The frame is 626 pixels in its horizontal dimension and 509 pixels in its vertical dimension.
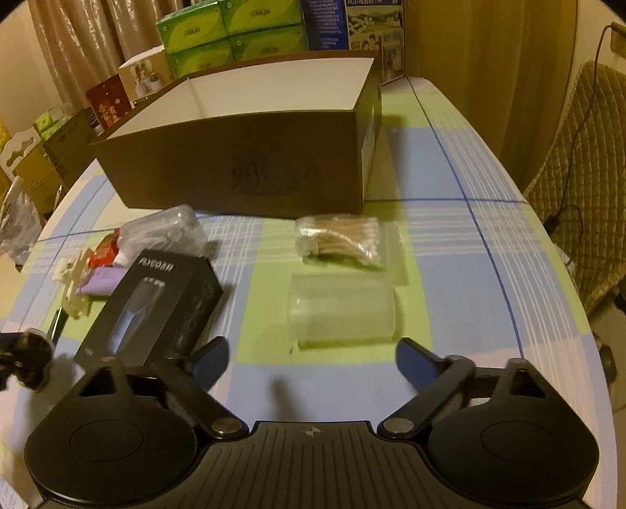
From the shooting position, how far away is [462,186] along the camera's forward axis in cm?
29.6

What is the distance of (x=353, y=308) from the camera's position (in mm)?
197

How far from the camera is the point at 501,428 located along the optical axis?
0.160 ft

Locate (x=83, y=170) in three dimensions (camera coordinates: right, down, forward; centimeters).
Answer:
(-99.7, -44.6, 93.9)

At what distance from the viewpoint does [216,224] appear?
0.309 m

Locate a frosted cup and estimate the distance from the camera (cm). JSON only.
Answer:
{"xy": [340, 309], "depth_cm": 19.7}

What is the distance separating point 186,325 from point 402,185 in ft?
0.852

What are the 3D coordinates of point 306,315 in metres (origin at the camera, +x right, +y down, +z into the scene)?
(-0.003, 0.029, 0.198)

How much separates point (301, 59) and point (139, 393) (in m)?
0.447

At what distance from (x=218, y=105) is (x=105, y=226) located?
0.284 m

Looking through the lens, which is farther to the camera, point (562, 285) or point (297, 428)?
point (562, 285)

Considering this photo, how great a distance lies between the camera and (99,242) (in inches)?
12.97

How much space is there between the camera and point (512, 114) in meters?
0.575

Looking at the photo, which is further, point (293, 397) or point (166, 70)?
point (166, 70)

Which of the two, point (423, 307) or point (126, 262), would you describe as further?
point (126, 262)

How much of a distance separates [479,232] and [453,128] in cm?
22.8

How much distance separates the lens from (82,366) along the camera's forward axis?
16.7 centimetres

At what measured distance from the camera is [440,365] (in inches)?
3.70
